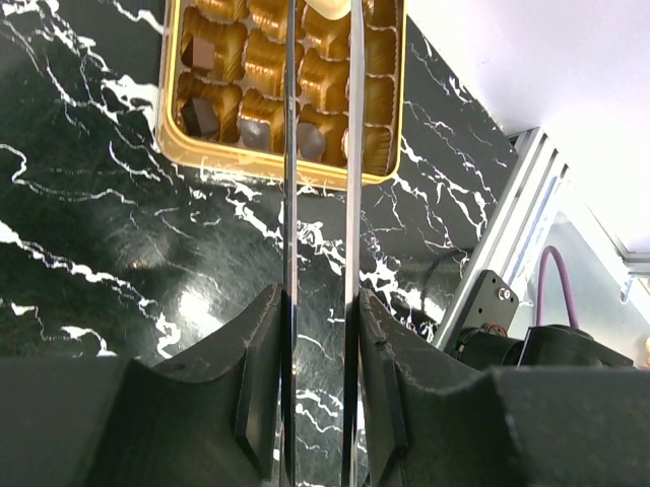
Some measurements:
Weighing the point at 591,144 against the point at 23,226 for camera distance, the nearer is the point at 23,226.
Between the gold compartmented box seen at 254,158 and the point at 335,234, the object deeper in the scene is the point at 335,234.
In this image, the depth of the point at 178,84 is roughly 25.9 cm.
